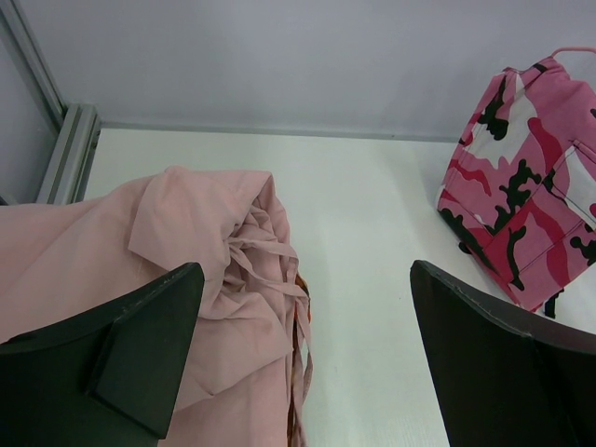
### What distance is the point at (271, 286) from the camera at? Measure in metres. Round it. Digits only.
0.30

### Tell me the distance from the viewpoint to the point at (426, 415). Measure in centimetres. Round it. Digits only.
46

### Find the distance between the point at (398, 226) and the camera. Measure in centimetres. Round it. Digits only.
62

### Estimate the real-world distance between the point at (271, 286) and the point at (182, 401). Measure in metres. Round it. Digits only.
0.11

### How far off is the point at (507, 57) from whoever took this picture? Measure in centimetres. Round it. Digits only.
64

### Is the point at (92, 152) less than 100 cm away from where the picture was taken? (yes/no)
Yes.

